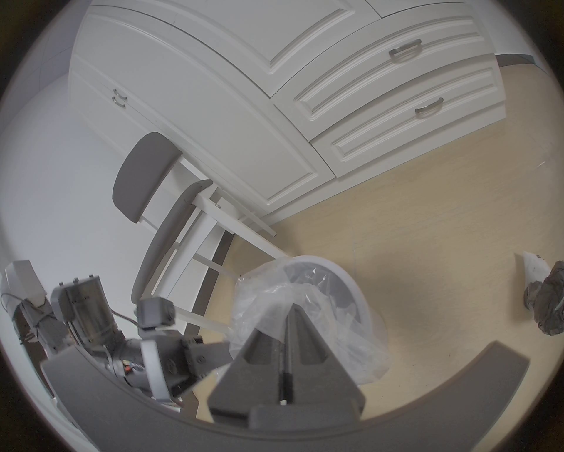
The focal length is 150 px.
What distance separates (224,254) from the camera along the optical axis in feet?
3.814

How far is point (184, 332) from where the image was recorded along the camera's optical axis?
0.761 metres

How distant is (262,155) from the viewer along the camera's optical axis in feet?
1.778

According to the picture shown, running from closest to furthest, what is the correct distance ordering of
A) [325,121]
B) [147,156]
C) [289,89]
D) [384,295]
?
1. [384,295]
2. [289,89]
3. [325,121]
4. [147,156]

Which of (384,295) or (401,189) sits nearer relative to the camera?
(384,295)

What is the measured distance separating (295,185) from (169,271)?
543mm

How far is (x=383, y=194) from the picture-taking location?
455 millimetres

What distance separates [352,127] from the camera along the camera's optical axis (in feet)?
1.297

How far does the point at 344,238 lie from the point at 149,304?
506 mm

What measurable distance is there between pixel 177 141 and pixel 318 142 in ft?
1.919

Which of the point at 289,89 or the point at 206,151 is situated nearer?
the point at 289,89

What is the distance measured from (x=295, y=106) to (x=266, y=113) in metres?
0.096

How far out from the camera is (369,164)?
48.7 cm

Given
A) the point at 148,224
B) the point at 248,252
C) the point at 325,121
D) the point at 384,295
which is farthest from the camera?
the point at 248,252

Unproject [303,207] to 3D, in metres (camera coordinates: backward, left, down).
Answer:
(-0.735, -0.105, -0.095)

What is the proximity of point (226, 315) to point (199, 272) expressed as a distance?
440 millimetres

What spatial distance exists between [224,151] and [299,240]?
47.9cm

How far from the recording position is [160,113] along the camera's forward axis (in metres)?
0.418

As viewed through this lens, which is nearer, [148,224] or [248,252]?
[148,224]

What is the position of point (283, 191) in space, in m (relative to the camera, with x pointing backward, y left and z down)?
(-0.674, -0.006, -0.158)

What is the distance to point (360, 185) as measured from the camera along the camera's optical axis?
1.822ft

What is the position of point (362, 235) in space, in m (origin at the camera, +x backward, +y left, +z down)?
(-0.438, -0.249, 0.028)

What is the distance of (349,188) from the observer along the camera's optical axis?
592mm
